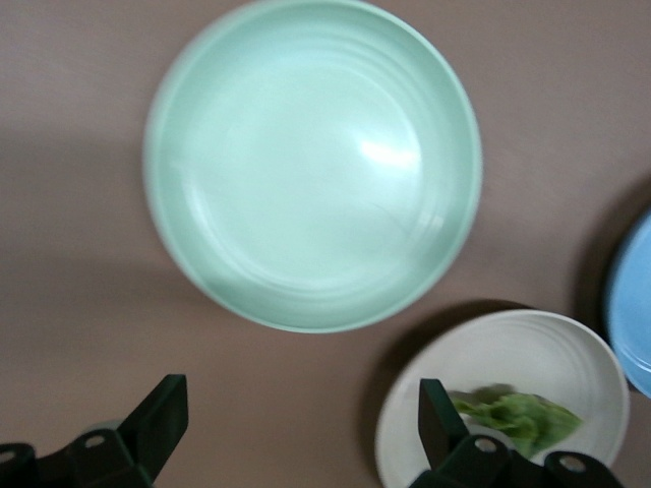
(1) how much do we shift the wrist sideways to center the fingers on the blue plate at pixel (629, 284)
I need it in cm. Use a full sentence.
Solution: For the fingers to line up with the blue plate at pixel (629, 284), the hand should shift 23.5 centimetres right.
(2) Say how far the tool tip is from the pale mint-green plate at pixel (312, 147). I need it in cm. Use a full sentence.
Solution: Right now, the pale mint-green plate at pixel (312, 147) is 15.1 centimetres from the gripper tips.
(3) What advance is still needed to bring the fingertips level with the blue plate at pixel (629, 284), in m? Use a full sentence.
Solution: Looking down the gripper's axis, the fingertips are behind the blue plate at pixel (629, 284) by 0.131 metres.
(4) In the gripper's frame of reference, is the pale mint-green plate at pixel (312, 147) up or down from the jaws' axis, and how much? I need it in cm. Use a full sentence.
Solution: In the end effector's frame, the vertical correction needed to align with the pale mint-green plate at pixel (312, 147) is 11.8 centimetres up.
